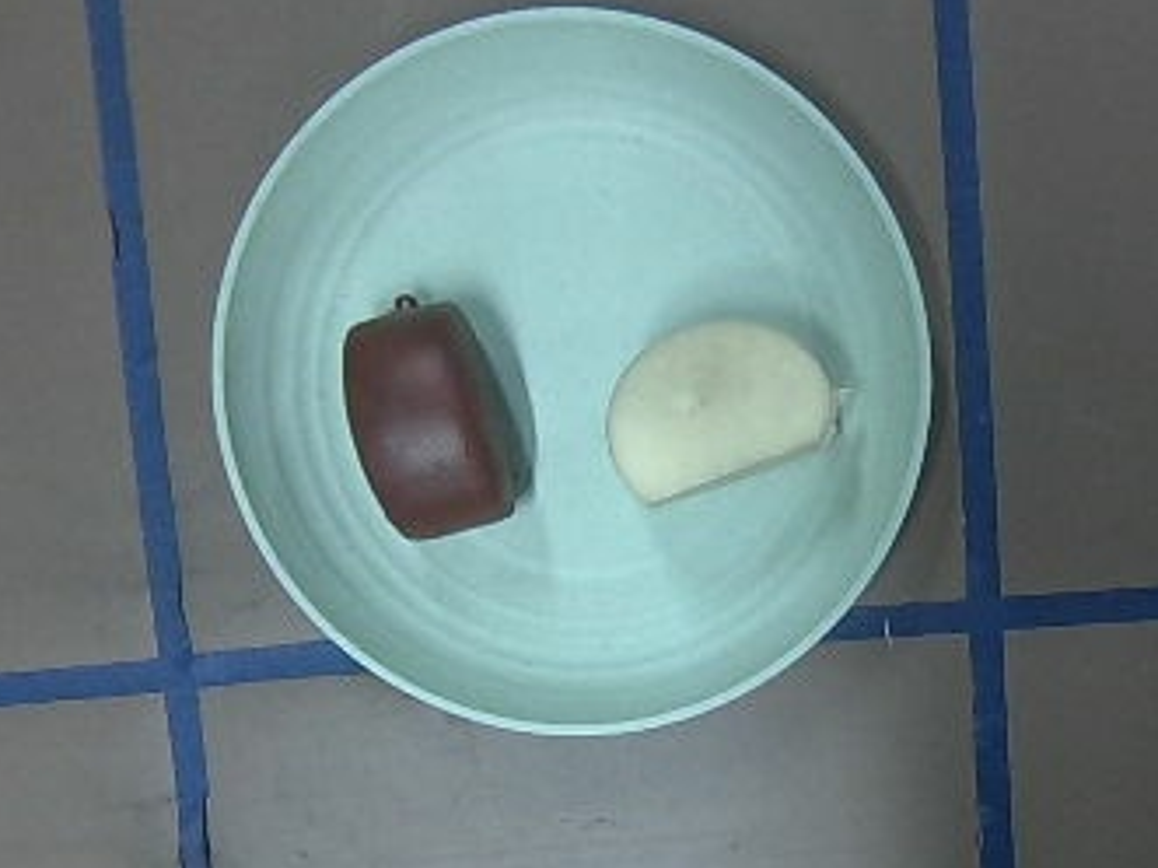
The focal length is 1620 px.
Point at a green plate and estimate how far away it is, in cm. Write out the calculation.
Position in the image: (599, 183)
Edges: (572, 8), (572, 733)
Span in pixels = 733 − 8 = 725 px
True span ≈ 20.0 cm
Distance = focal length × true span / span in pixels = 1620 × 20.0 / 725 = 44.7 cm
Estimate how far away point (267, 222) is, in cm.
45.1
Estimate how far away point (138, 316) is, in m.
0.475
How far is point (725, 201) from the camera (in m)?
0.466
